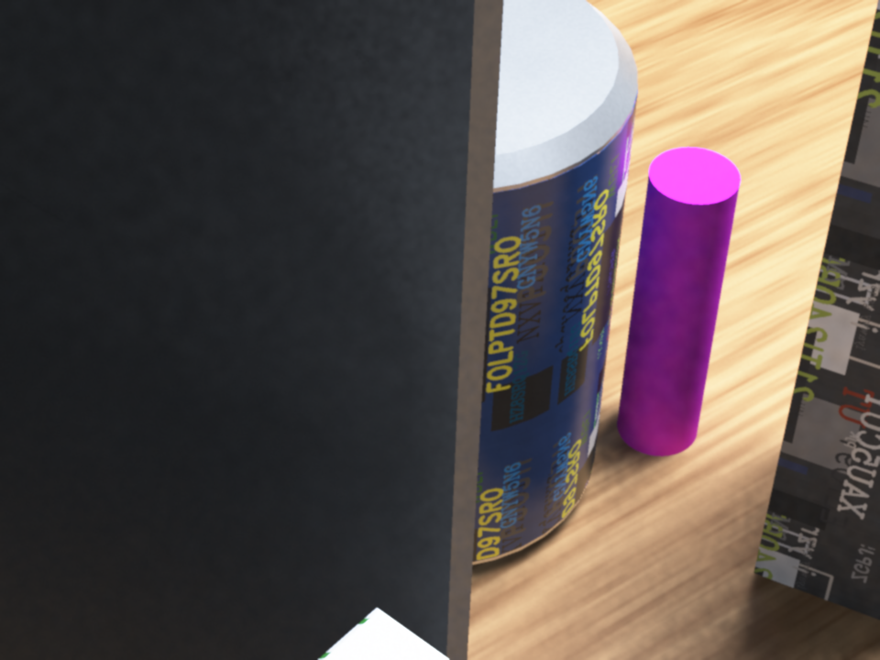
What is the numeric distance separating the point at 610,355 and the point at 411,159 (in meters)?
0.287

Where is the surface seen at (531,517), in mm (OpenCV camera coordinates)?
(19, 39, 392)

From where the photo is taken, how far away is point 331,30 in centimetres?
15.8

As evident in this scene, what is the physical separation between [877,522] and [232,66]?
0.241m

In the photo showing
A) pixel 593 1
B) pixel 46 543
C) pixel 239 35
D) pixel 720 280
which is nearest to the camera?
pixel 239 35

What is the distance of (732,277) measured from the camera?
46.9cm

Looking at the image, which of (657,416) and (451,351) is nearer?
(451,351)

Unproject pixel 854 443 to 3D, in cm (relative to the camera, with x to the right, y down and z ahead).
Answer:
(8.1, 2.2, 36.2)

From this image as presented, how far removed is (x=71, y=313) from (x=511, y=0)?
18.4cm

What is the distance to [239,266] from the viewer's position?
7.12 inches

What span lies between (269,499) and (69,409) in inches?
0.96

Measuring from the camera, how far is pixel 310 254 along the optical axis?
0.579ft

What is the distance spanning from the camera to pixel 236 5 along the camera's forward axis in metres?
0.160

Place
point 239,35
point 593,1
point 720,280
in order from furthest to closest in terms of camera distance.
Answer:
point 593,1 > point 720,280 > point 239,35

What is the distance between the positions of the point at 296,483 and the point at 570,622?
0.651ft

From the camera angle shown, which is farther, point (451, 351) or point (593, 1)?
point (593, 1)

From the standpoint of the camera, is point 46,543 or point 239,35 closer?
point 239,35

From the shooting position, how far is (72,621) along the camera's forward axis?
0.767 ft

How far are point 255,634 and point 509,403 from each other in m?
0.148

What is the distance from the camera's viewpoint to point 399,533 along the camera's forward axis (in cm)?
19.9

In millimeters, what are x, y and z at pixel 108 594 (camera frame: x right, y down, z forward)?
(-40, 32, 227)

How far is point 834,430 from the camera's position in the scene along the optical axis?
0.362 m

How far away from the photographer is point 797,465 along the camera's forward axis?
372 millimetres
